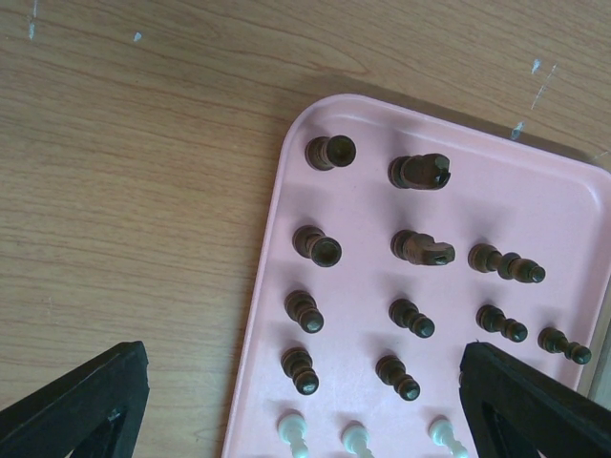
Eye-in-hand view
### lateral delta fingertips to the pink tray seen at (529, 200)
0.135 m right

### Please estimate how far the pink tray lies ahead of the gripper tips along its pointing axis.
0.139 m

